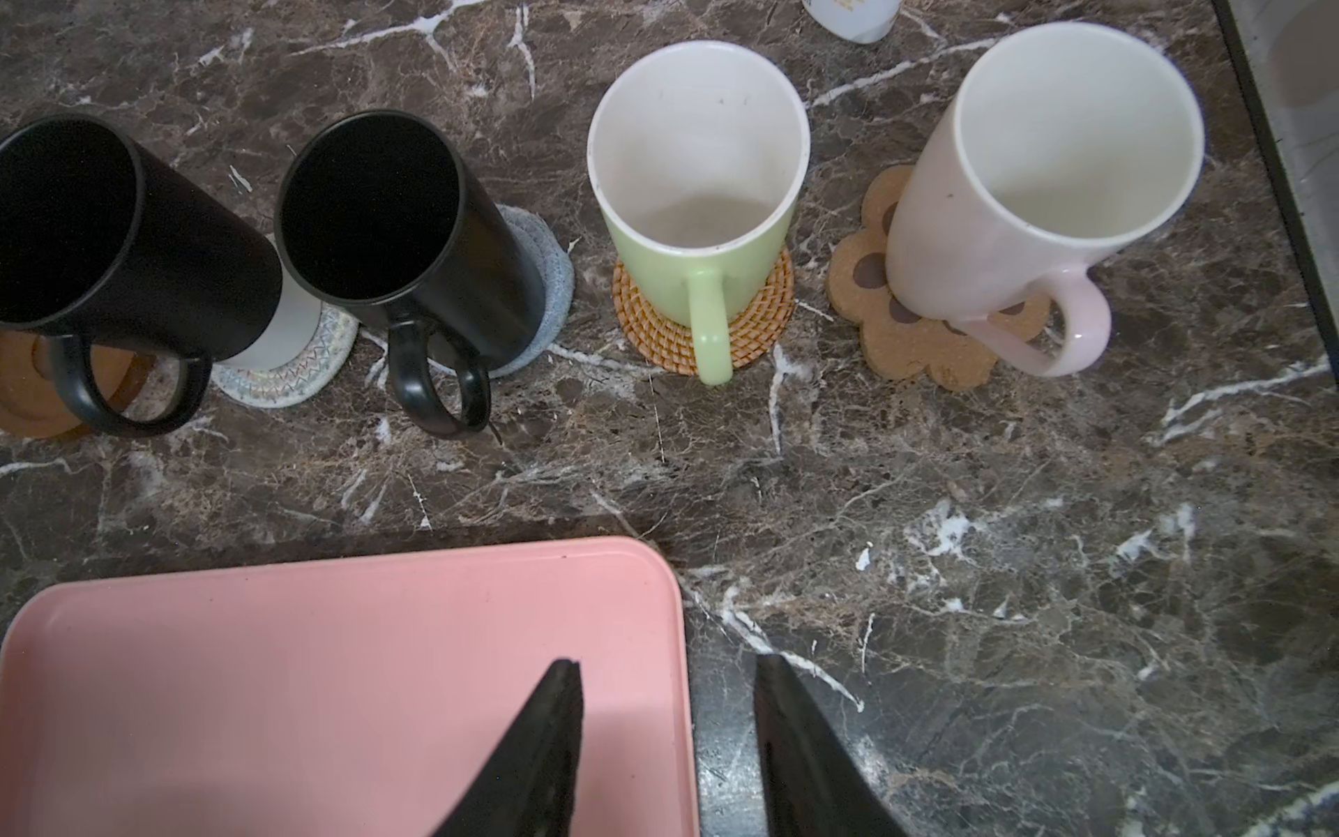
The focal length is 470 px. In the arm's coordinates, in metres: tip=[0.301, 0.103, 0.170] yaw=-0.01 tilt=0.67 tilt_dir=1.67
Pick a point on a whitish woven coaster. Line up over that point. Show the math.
Whitish woven coaster: pixel (289, 370)
Where the gripper would land: (696, 582)
Gap right in the picture ≈ -0.247 m
Gap up in the picture ≈ 0.112 m
Picture right, in the arm's axes = (cos(yaw), sin(yaw)) = (cos(-0.01), sin(-0.01)) = (1.000, -0.010)
Picture up, in the arm's axes = (-sin(yaw), cos(yaw)) = (0.010, 1.000)
Move = gap right · picture right + gap up · picture up = -0.247 · (1.000, -0.010) + 0.112 · (0.010, 1.000) = (-0.246, 0.114) m
New position = tip + move = (0.301, 0.103) + (-0.246, 0.114) = (0.055, 0.217) m
Distance to move = √((-0.246)² + 0.114²) = 0.271 m
Lined up already (within 0.02 m)? 0.271 ≥ 0.02, so no
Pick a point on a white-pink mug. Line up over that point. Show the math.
White-pink mug: pixel (1044, 167)
Where the gripper would land: (696, 582)
Gap right in the picture ≈ 0.158 m
Gap up in the picture ≈ 0.176 m
Picture right, in the arm's axes = (cos(yaw), sin(yaw)) = (cos(-0.01), sin(-0.01)) = (1.000, -0.010)
Picture up, in the arm's axes = (-sin(yaw), cos(yaw)) = (0.010, 1.000)
Move = gap right · picture right + gap up · picture up = 0.158 · (1.000, -0.010) + 0.176 · (0.010, 1.000) = (0.160, 0.174) m
New position = tip + move = (0.301, 0.103) + (0.160, 0.174) = (0.461, 0.277) m
Distance to move = √(0.160² + 0.174²) = 0.236 m
Lined up already (within 0.02 m)? 0.236 ≥ 0.02, so no
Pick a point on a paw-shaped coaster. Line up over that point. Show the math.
Paw-shaped coaster: pixel (906, 342)
Where the gripper would land: (696, 582)
Gap right in the picture ≈ 0.117 m
Gap up in the picture ≈ 0.122 m
Picture right, in the arm's axes = (cos(yaw), sin(yaw)) = (cos(-0.01), sin(-0.01)) = (1.000, -0.010)
Picture up, in the arm's axes = (-sin(yaw), cos(yaw)) = (0.010, 1.000)
Move = gap right · picture right + gap up · picture up = 0.117 · (1.000, -0.010) + 0.122 · (0.010, 1.000) = (0.118, 0.121) m
New position = tip + move = (0.301, 0.103) + (0.118, 0.121) = (0.419, 0.224) m
Distance to move = √(0.118² + 0.121²) = 0.169 m
Lined up already (within 0.02 m)? 0.169 ≥ 0.02, so no
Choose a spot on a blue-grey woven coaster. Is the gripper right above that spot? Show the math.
Blue-grey woven coaster: pixel (550, 289)
Where the gripper would land: (696, 582)
Gap right in the picture ≈ -0.086 m
Gap up in the picture ≈ 0.156 m
Picture right, in the arm's axes = (cos(yaw), sin(yaw)) = (cos(-0.01), sin(-0.01)) = (1.000, -0.010)
Picture up, in the arm's axes = (-sin(yaw), cos(yaw)) = (0.010, 1.000)
Move = gap right · picture right + gap up · picture up = -0.086 · (1.000, -0.010) + 0.156 · (0.010, 1.000) = (-0.084, 0.157) m
New position = tip + move = (0.301, 0.103) + (-0.084, 0.157) = (0.217, 0.260) m
Distance to move = √((-0.084)² + 0.157²) = 0.178 m
Lined up (within 0.02 m)? 0.178 ≥ 0.02, so no
